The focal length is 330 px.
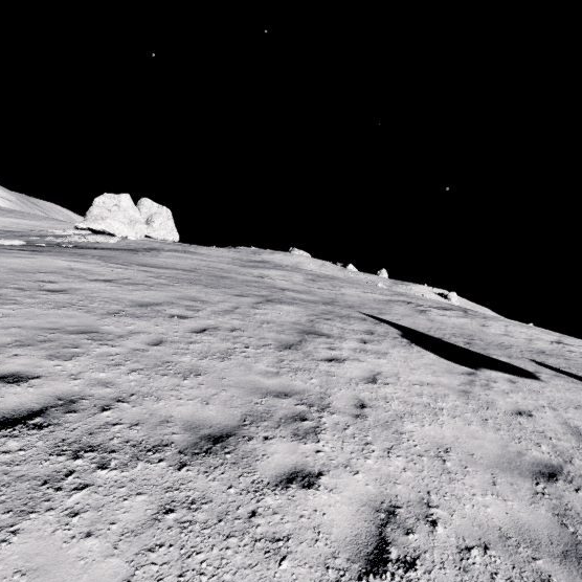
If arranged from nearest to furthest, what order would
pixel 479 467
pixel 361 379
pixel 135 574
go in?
pixel 135 574, pixel 479 467, pixel 361 379

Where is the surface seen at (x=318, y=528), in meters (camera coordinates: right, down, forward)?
(0.27, 2.30, 3.35)

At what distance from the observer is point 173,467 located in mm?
3737

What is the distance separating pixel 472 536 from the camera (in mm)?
3623

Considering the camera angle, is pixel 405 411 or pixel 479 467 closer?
pixel 479 467

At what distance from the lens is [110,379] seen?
5.18m

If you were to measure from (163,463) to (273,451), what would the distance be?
1299mm

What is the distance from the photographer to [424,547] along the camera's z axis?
11.0ft

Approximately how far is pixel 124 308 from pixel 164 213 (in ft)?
160

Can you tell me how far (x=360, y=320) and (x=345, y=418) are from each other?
805 centimetres

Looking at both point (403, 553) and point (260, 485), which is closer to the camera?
point (403, 553)

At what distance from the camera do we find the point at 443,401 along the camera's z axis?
691 centimetres

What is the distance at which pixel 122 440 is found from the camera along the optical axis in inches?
157

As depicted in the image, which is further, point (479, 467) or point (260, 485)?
point (479, 467)

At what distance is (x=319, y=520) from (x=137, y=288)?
9267 millimetres

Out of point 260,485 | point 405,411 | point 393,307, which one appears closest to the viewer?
point 260,485

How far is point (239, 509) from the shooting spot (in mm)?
3381

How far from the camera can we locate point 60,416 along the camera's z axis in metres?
4.18

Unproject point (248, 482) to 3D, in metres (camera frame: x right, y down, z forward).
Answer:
(-0.46, 2.08, 3.74)

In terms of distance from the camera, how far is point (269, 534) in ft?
10.4

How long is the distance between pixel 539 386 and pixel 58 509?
35.9 feet

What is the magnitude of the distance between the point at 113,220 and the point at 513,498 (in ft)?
141

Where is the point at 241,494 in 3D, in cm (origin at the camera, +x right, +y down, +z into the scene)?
(-51, 210, 356)
